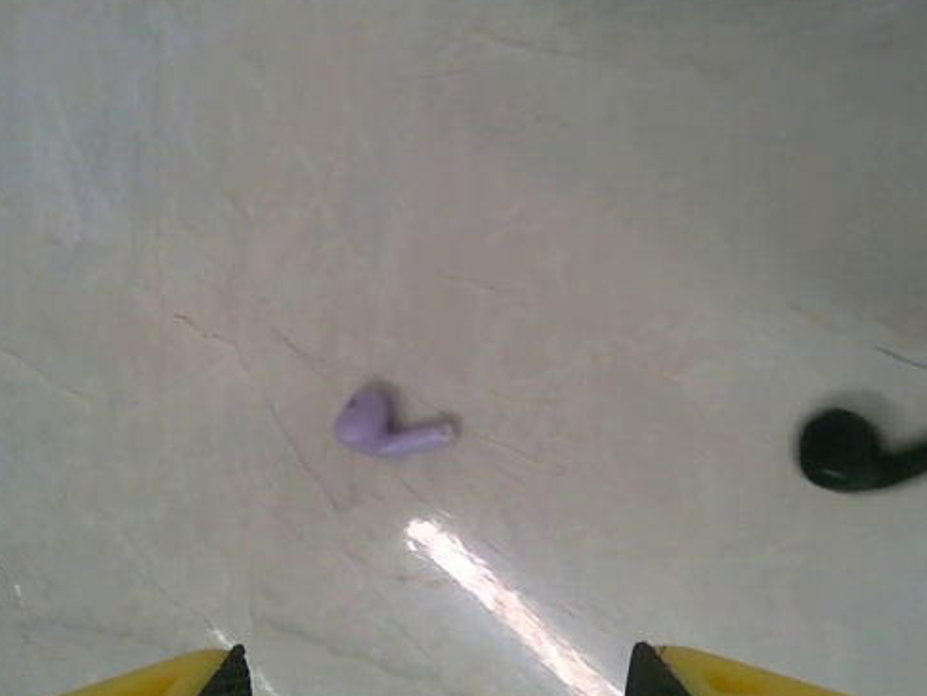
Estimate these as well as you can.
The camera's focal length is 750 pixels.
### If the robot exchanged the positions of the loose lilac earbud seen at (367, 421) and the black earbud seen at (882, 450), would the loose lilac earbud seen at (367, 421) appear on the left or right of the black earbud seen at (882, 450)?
Right.

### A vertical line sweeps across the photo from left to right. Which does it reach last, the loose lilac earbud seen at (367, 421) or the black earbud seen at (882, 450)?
The black earbud.

